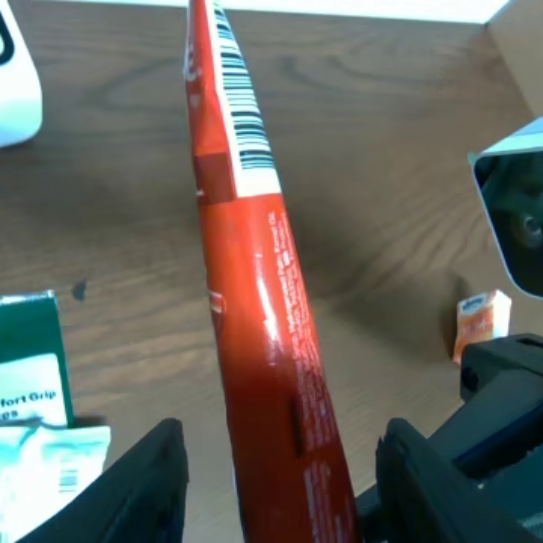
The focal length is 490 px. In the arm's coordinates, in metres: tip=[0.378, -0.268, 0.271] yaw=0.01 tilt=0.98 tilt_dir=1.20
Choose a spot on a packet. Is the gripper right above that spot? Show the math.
Packet: pixel (296, 496)
Where the gripper would land: (272, 446)
Offset right in the image ≈ -0.002 m
Offset up in the image ≈ -0.010 m
Image right, in the arm's axes = (cos(yaw), sin(yaw)) = (cos(0.01), sin(0.01)) = (1.000, 0.010)
Image up, in the arm's axes = (-sin(yaw), cos(yaw)) = (-0.010, 1.000)
Move = offset right × image right + offset up × image up = -0.002 × (1.000, 0.010) + (-0.010) × (-0.010, 1.000) = (-0.002, -0.010) m
New position = tip + move = (0.378, -0.268) + (-0.002, -0.010) = (0.376, -0.278) m
Distance to move = √((-0.002)² + (-0.010)²) = 0.010 m
Lined up (within 0.02 m)? 0.010 < 0.02, so yes
